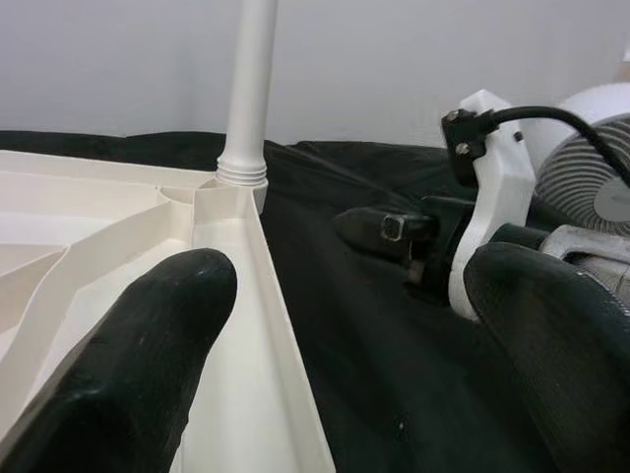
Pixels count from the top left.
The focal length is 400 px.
[request] Which is the more faraway one, the spot at pixel <276, 293> or the spot at pixel <106, 146>?
a) the spot at pixel <276, 293>
b) the spot at pixel <106, 146>
[reply] b
[request] Does the spot at pixel <14, 346> lie beyond 70 mm of the camera?
a) No
b) Yes
[reply] b
[request] Length of the straight line joining the spot at pixel <14, 346> and the spot at pixel <106, 146>?
a) 205 mm
b) 369 mm
c) 114 mm
[reply] b
[request] Give the depth of the spot at pixel <257, 429> relative to the camera.
a) 451 mm
b) 193 mm
c) 126 mm
d) 295 mm
[reply] b
